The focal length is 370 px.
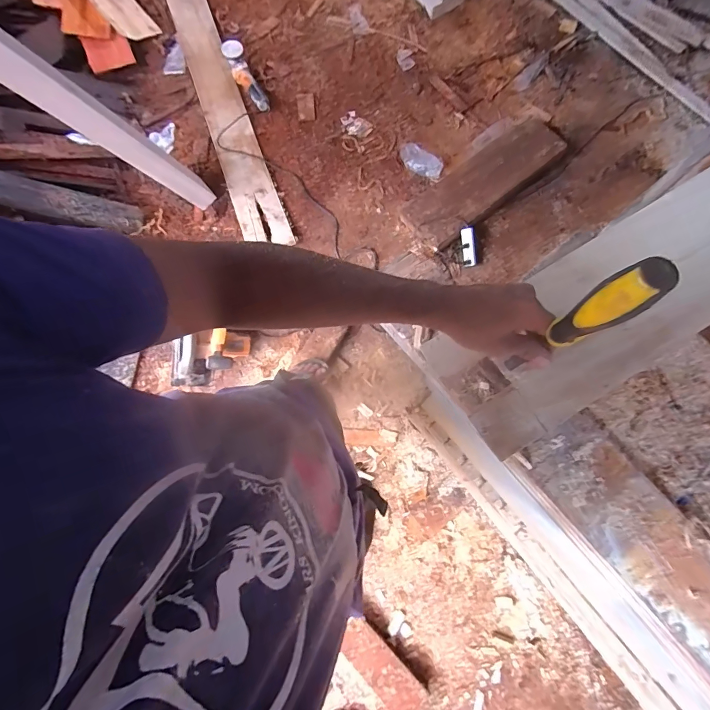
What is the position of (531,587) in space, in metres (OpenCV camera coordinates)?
(0.546, 0.722, 1.150)

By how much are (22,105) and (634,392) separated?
2.095 meters

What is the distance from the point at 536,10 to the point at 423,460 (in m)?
2.121

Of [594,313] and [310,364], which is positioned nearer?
[594,313]

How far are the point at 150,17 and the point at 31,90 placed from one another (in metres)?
1.269

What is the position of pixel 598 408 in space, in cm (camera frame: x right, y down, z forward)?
(34.4, 7.5, 52.3)

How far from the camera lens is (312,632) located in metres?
0.261

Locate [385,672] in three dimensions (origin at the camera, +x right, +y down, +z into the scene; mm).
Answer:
(88, 914, 1067)

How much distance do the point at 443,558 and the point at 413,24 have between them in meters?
2.231

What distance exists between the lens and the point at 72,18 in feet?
5.343

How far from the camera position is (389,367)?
1.376 meters

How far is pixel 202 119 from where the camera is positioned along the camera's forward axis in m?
1.563

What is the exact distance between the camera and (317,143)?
5.130 feet

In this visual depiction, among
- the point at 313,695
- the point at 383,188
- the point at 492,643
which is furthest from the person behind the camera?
the point at 383,188

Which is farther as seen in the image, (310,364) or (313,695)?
(310,364)

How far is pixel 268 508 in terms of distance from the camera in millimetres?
275

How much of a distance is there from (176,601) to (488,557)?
4.067ft

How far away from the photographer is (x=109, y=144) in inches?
41.29

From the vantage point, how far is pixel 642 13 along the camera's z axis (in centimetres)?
172.0

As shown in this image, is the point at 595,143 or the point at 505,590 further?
the point at 595,143

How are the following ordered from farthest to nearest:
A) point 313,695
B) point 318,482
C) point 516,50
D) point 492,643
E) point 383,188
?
point 516,50 → point 383,188 → point 492,643 → point 318,482 → point 313,695

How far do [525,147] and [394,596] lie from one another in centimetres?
170.8

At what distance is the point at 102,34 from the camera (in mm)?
1653
